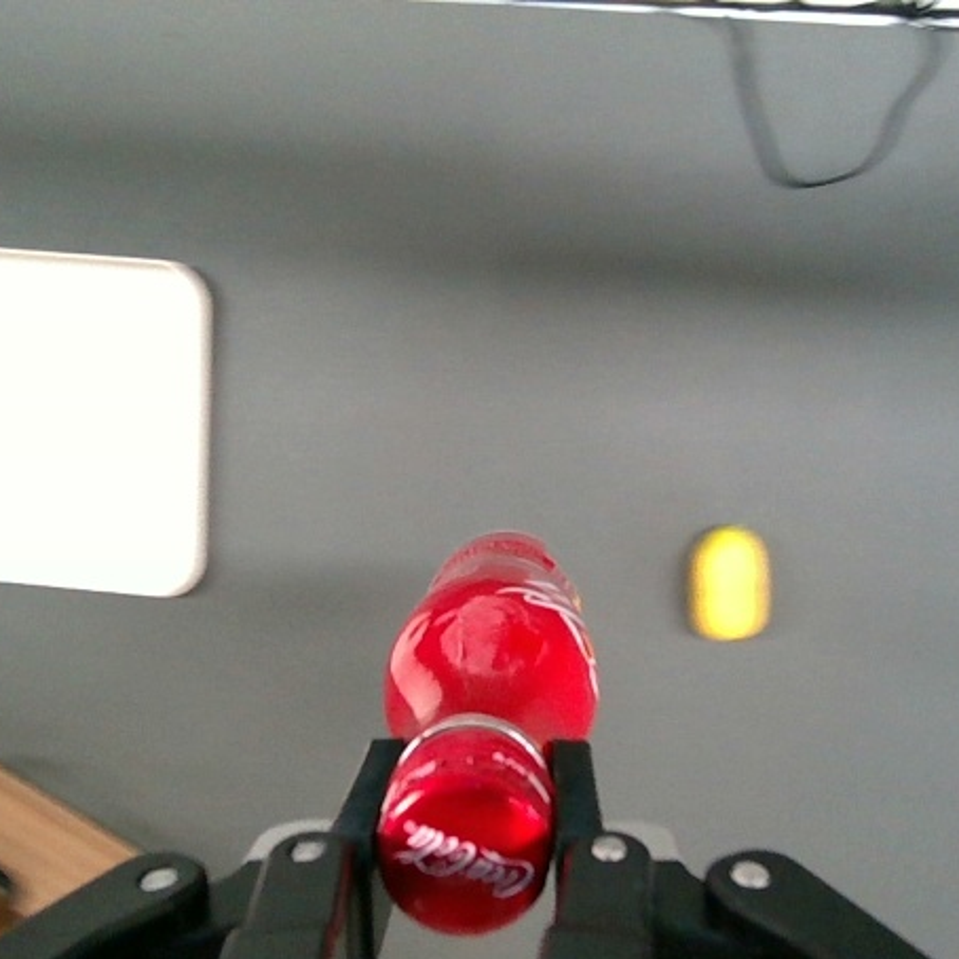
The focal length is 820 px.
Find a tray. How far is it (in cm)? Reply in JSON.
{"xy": [13, 417], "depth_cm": 64.3}
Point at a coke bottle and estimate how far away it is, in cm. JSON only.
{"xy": [489, 645], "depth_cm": 16.4}
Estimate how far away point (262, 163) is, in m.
0.61
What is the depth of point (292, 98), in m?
0.60
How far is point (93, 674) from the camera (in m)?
0.67
